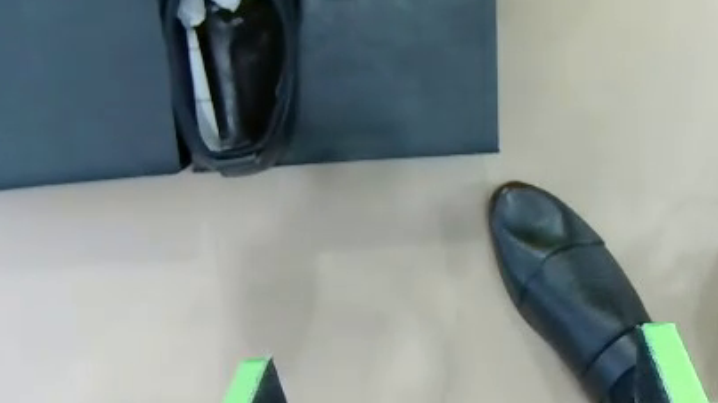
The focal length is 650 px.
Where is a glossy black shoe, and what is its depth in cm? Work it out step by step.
Location: (566, 284)
Endpoints: (550, 346), (633, 290)
Span in the image = √((633 - 550)² + (346 - 290)²) = 100 px
Actual span ≈ 7.5 cm
Distance from the camera = focal length · actual span / span in the image = 650 · 7.5 / 100 = 48.8 cm
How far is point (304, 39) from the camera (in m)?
0.411
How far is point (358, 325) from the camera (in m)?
0.489
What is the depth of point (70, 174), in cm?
39.8
